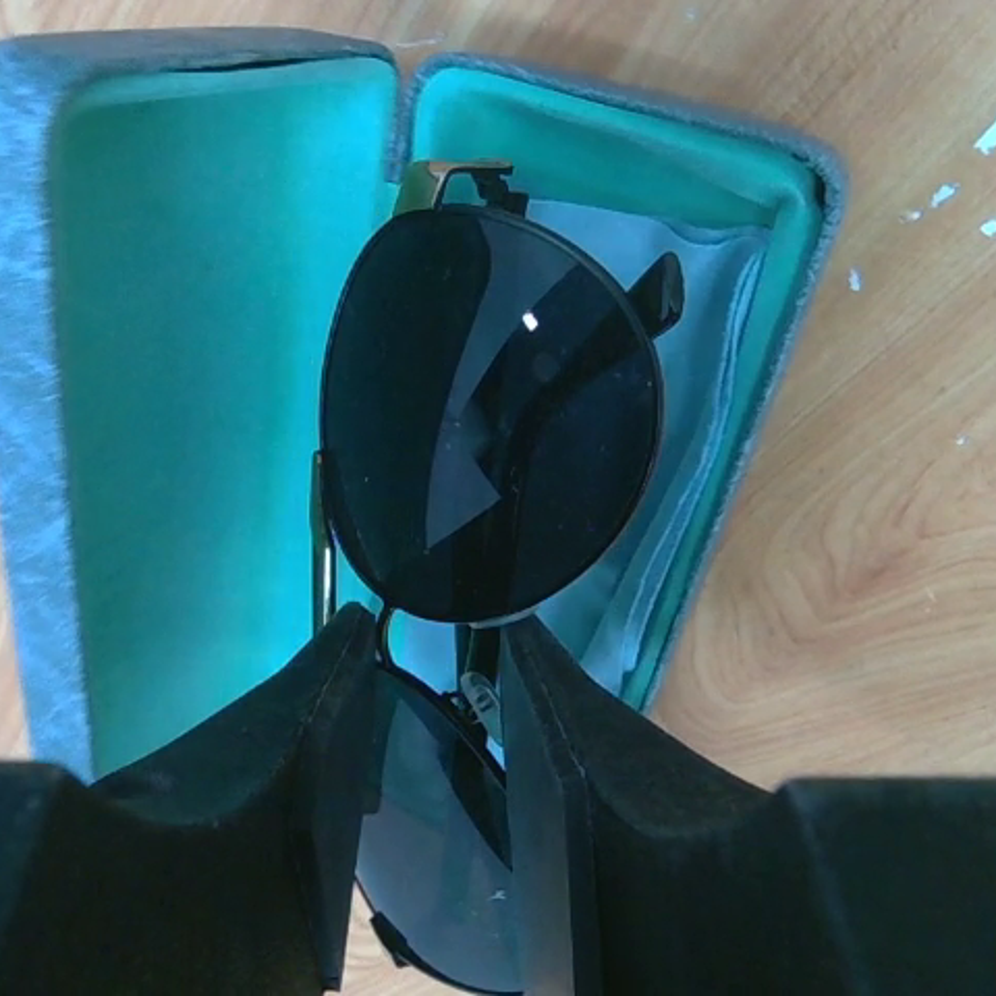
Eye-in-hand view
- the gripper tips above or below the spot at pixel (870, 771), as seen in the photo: Above
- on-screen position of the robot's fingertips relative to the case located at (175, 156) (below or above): Below
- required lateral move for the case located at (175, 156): Left
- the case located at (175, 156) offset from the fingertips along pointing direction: 0.6 inches
